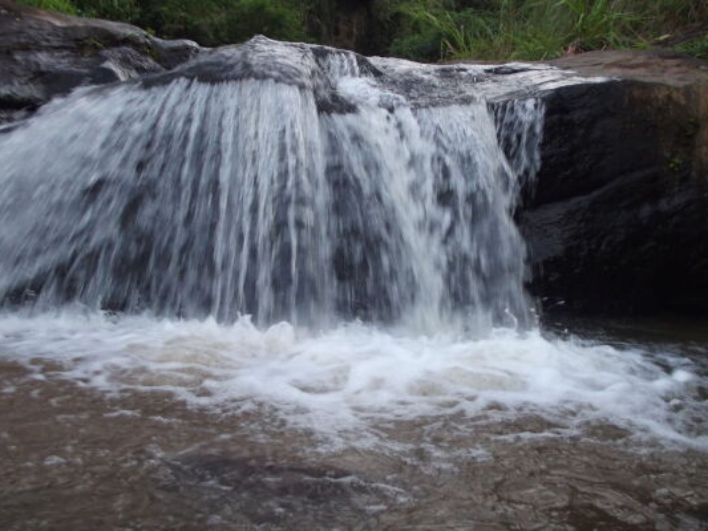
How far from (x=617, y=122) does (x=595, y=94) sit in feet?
0.72

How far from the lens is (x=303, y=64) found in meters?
4.29

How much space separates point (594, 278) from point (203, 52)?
373 centimetres

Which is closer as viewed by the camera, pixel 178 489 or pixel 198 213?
pixel 178 489

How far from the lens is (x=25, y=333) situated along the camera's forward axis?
297 cm

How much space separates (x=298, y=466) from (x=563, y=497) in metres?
0.66

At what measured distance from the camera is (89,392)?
2.16 m

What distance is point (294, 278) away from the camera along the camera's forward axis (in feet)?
11.2

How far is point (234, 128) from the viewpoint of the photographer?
382 cm

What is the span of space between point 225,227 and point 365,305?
2.85 feet

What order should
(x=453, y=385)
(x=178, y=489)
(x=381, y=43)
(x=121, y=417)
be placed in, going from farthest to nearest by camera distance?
(x=381, y=43) → (x=453, y=385) → (x=121, y=417) → (x=178, y=489)

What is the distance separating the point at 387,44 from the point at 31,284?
897 cm

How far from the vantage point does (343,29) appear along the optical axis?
10.9 m

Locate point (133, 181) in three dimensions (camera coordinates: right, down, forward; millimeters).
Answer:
(-1261, -483, 3781)

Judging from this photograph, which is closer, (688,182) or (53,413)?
(53,413)

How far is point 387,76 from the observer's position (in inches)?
196

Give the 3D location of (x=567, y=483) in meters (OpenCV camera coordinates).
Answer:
(0.54, 0.56, 1.68)

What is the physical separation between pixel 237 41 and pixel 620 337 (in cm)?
687

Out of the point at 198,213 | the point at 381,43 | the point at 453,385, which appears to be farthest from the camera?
the point at 381,43

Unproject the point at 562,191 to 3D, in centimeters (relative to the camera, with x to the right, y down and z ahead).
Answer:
(131, -46, 416)

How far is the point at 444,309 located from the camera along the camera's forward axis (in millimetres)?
3760

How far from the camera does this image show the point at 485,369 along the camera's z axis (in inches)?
105

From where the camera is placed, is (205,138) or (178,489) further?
(205,138)
